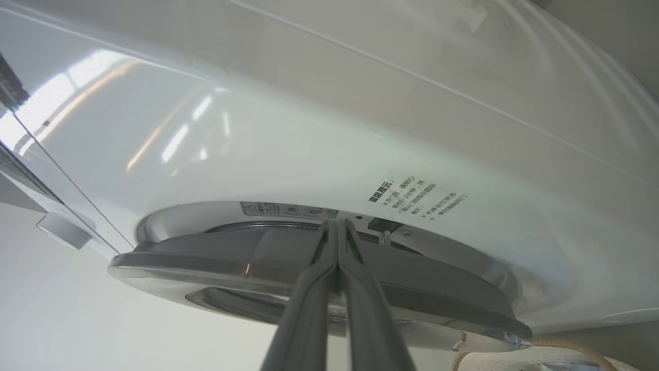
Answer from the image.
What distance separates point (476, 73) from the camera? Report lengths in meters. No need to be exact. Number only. 0.15
